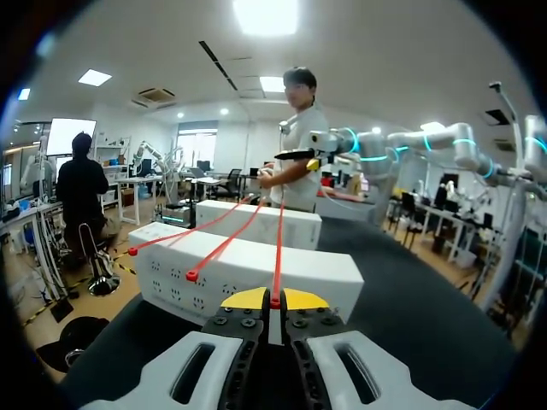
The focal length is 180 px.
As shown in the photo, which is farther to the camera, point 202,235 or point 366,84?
point 366,84

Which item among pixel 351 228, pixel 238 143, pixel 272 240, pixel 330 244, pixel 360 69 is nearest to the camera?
pixel 272 240

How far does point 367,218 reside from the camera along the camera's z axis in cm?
187.7

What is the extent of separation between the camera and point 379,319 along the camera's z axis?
8.62 inches

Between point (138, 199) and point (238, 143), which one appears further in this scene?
point (238, 143)

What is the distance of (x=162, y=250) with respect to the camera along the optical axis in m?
0.168

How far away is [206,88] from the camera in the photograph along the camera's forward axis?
278.9 cm

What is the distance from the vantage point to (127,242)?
67.12 inches

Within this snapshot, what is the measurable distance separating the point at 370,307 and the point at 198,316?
0.270 metres

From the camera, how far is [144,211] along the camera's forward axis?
2982 millimetres

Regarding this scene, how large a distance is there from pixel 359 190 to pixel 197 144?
16.170 feet

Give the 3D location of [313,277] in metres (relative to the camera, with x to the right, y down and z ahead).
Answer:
(0.032, 0.060, 0.154)

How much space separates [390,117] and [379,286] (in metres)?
4.436

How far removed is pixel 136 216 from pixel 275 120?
428.6cm

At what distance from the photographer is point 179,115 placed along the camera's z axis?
4.083 m

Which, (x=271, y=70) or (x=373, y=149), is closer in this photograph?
(x=373, y=149)

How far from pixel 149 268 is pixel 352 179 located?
15.871 ft

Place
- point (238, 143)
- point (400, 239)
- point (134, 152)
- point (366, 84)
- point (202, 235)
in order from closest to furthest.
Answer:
1. point (202, 235)
2. point (366, 84)
3. point (400, 239)
4. point (134, 152)
5. point (238, 143)

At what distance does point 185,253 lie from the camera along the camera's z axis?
0.165 meters

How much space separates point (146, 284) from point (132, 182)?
2.842m

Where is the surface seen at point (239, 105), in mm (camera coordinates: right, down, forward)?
(-891, -2496, 3689)

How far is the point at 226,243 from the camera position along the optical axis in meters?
0.196

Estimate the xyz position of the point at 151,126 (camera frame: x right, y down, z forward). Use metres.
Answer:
(-3.709, -2.492, 3.961)
